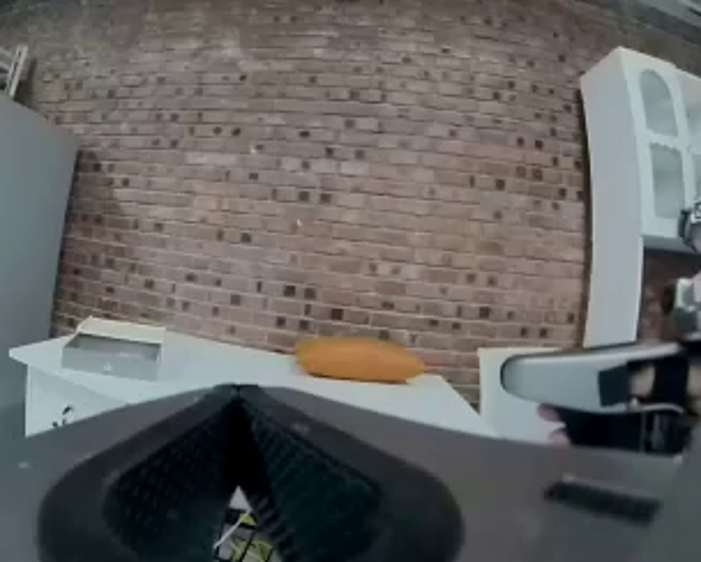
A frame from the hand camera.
I want to know how far pixel (x=402, y=54) is from pixel (x=236, y=74). Give it in mm.
Answer:
675 millimetres
I want to know how far pixel (x=490, y=229) is from pixel (x=164, y=272). Give it in mm.
Answer:
1227 millimetres
I want to know how far pixel (x=289, y=120) is from pixel (x=44, y=429). Give it in mm.
Answer:
1301 millimetres
Okay, pixel (x=402, y=54) versus pixel (x=44, y=429): which one's closer to the camera?
Answer:
pixel (x=44, y=429)
What's the distance from my viewpoint to pixel (x=291, y=14) (mm)?
Answer:
1187 millimetres
What's the camera's distance to pixel (x=236, y=74) (mm)?
Answer:
1175 millimetres
What's the camera depth reading for pixel (x=164, y=272) (mm)?
Answer:
1194 millimetres
